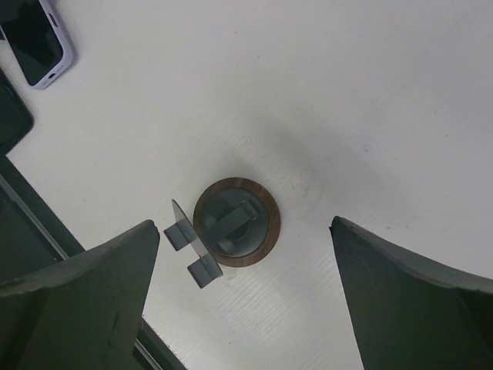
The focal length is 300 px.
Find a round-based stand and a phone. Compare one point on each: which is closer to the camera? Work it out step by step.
Round-based stand: at (236, 217), depth ≈ 28.9 cm
Phone: at (35, 35), depth ≈ 36.1 cm
Compare the depths: 28.9 < 36.1
Answer: round-based stand
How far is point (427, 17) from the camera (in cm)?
28.2
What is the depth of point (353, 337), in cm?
29.3
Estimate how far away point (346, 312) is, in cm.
29.5
